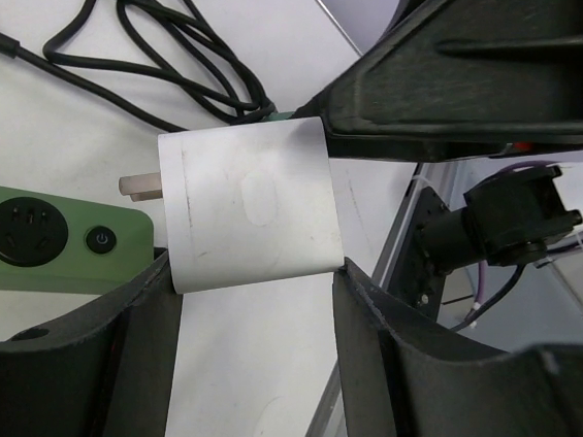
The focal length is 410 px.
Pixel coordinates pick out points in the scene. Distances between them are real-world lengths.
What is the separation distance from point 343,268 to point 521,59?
0.075 metres

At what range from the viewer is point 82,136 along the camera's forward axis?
0.866 feet

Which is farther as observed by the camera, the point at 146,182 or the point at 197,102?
the point at 197,102

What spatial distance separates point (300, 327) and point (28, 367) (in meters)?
0.283

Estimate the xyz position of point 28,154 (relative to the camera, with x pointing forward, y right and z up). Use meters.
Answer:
(0.237, -0.160, 0.039)

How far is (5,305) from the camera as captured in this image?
202 millimetres

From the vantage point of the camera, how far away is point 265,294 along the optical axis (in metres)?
0.313

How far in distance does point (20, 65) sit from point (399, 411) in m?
0.300

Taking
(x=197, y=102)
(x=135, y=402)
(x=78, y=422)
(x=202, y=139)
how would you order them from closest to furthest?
(x=78, y=422), (x=135, y=402), (x=202, y=139), (x=197, y=102)

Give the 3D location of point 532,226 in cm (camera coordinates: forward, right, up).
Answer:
(37.0, 21.8, -0.7)

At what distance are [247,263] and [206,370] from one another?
0.164 meters

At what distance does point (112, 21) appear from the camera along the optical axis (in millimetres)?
316

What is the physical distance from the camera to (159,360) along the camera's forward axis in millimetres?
108

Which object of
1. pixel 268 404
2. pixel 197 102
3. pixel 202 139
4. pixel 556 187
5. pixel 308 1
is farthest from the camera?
pixel 308 1

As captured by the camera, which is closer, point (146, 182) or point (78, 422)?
point (78, 422)

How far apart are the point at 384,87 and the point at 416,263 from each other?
0.370 metres

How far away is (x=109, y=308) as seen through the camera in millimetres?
90

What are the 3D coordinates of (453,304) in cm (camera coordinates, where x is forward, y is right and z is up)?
(47.9, 19.0, -10.1)

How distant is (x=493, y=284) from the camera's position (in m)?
0.558

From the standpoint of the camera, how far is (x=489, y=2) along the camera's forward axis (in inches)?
4.14

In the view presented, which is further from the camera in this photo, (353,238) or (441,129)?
(353,238)

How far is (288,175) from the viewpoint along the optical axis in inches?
5.13
